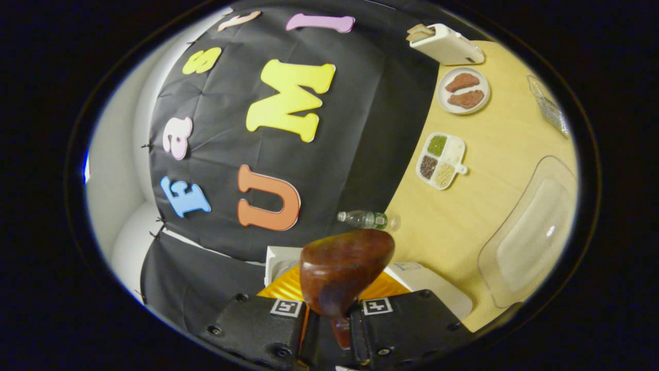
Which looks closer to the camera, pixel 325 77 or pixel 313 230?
pixel 325 77

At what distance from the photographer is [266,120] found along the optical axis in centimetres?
55.6

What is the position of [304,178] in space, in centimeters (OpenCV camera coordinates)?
(-10.5, -4.6, 65.0)

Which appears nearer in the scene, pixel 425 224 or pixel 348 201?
pixel 425 224

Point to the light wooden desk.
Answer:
(479, 205)

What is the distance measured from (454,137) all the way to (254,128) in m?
0.69

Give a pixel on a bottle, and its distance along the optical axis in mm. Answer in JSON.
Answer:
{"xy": [366, 219], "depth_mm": 517}

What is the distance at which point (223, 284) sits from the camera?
23.93 inches

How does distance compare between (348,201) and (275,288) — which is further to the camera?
(348,201)

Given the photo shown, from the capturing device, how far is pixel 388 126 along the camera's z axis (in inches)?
22.44

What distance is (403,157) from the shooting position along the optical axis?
2.045ft

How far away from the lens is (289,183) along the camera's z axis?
0.65 meters

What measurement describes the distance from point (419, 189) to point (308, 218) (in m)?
0.47

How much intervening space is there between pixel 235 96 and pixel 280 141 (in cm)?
32.0

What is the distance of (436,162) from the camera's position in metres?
0.42

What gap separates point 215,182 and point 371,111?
733mm

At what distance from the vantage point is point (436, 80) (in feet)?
1.51

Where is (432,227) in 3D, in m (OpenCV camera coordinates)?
(0.288, 0.125, 0.399)

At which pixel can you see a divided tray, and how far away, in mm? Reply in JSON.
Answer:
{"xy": [441, 161], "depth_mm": 399}

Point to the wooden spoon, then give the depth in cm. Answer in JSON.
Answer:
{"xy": [342, 270], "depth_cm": 5.2}

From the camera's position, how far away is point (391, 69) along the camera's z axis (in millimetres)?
459
